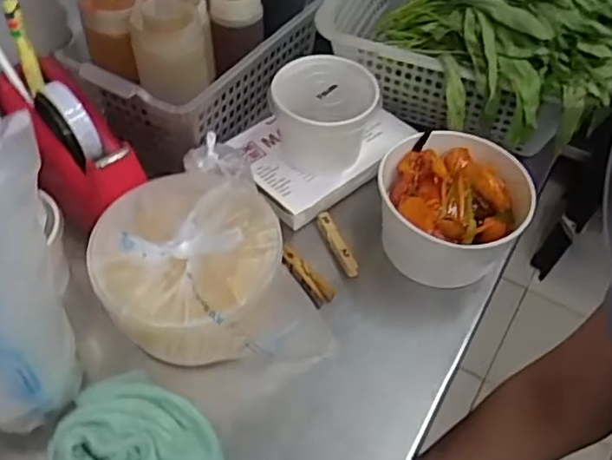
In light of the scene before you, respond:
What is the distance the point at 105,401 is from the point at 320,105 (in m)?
0.303

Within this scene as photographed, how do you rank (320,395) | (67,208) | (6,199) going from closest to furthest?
(6,199), (320,395), (67,208)

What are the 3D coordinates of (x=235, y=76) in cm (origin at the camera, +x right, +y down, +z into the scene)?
(-6.8, -14.8, 61.0)

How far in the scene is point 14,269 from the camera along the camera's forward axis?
1.239ft

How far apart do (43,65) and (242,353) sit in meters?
0.343

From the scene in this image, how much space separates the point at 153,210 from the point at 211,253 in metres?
0.085

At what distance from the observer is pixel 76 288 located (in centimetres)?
60.5

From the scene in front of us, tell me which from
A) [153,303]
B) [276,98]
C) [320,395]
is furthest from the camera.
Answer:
[276,98]

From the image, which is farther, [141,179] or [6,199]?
[141,179]

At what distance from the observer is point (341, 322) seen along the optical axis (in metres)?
0.553

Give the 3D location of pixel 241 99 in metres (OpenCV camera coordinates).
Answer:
(-0.066, -0.134, 0.648)

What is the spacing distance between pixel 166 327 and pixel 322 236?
214mm

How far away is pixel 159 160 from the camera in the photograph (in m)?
0.707

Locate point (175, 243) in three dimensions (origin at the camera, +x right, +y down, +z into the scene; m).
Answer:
(-0.099, 0.010, 0.479)

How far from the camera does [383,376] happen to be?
0.525m

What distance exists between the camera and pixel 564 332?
1.550m

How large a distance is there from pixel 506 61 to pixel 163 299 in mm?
385

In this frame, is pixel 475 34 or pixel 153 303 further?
pixel 475 34

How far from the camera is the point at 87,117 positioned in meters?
0.571

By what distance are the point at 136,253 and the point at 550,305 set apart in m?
1.323

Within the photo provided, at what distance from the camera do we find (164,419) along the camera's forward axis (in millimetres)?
482

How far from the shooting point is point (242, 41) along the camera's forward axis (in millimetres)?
635

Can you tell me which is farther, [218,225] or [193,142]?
[193,142]
